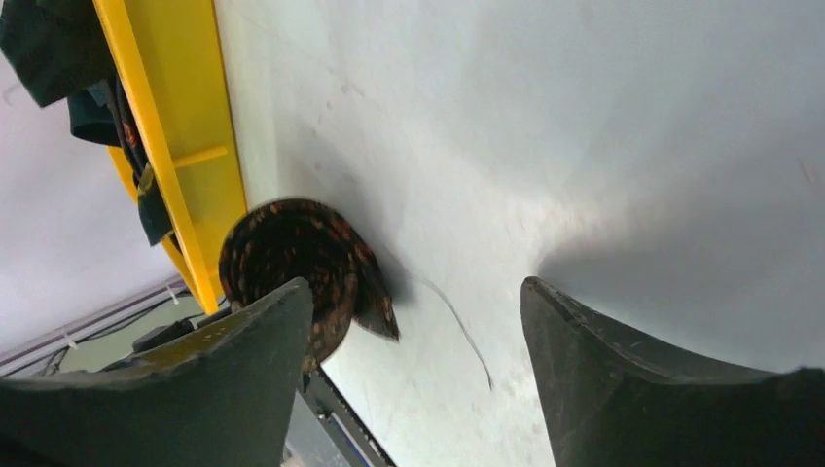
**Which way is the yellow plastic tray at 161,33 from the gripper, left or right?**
Left.

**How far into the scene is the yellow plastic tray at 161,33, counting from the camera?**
23.9 cm.

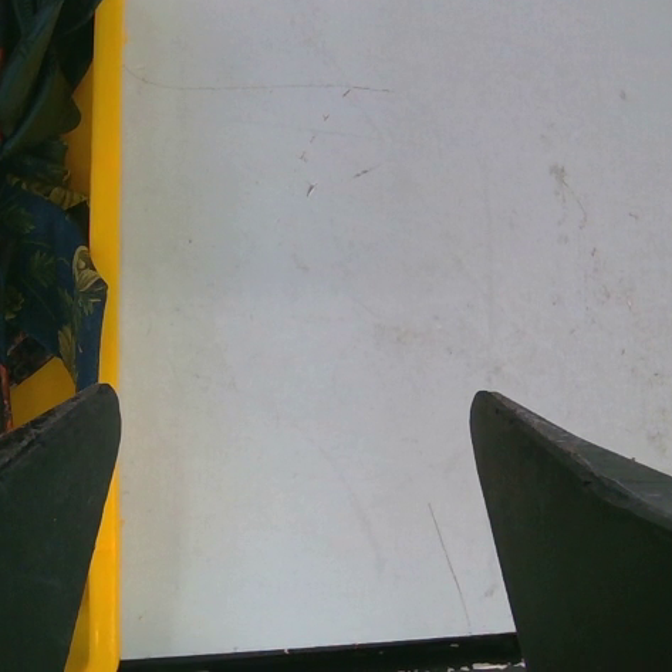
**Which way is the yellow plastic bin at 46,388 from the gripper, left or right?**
Left.

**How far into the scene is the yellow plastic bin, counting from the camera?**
30.7 cm.

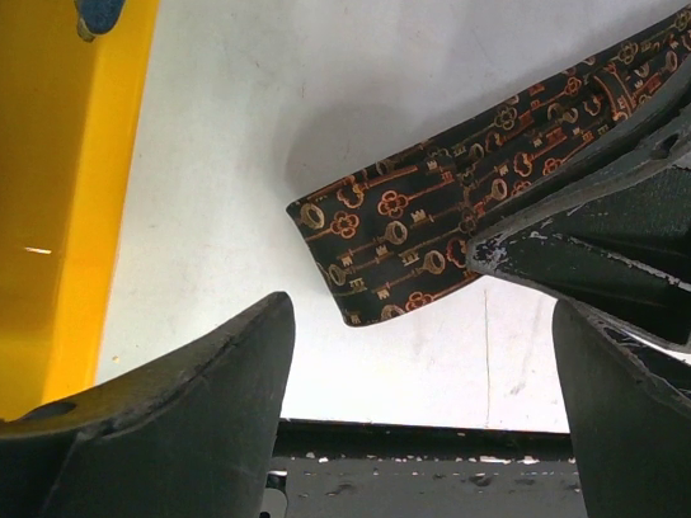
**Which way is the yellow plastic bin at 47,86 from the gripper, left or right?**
Left.

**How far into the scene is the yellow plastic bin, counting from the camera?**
18.2 cm.

